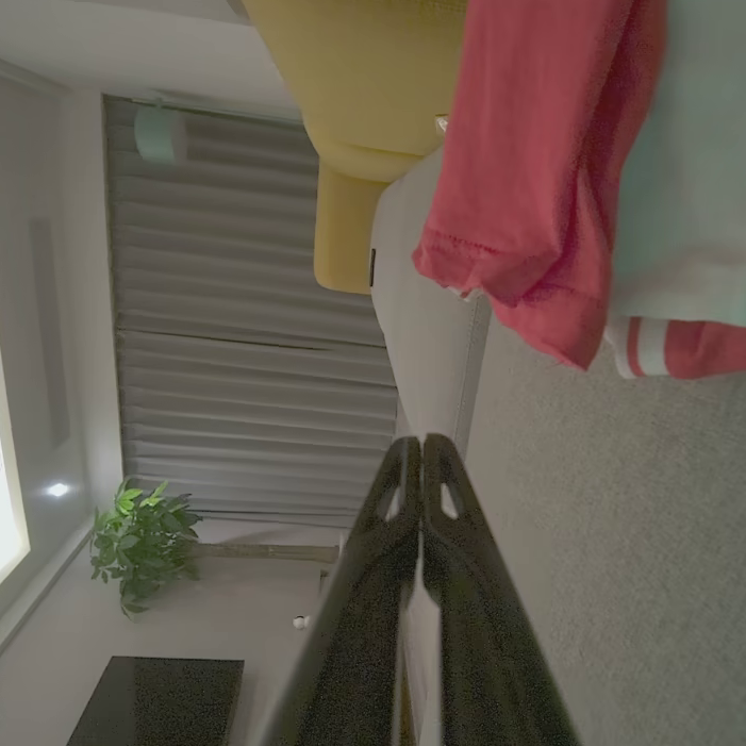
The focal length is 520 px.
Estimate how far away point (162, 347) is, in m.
3.803
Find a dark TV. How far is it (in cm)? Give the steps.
Pixel: (162, 705)
Endpoints: (87, 703), (234, 703)
Size in pixels = 234 - 87 = 147 px
True size ≈ 70.7 cm
Depth = focal length · true size / size in pixels = 520 · 70.7 / 147 = 250.1 cm
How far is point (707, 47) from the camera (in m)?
0.132
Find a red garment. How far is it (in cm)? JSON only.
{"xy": [564, 45], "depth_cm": 14.0}
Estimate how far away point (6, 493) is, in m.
3.082
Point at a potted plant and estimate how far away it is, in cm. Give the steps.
Pixel: (143, 542)
Endpoints: (141, 610), (147, 495)
Size in pixels = √((147 - 141)² + (610 - 495)²) = 115 px
True size ≈ 74.4 cm
Depth = focal length · true size / size in pixels = 520 · 74.4 / 115 = 336.4 cm
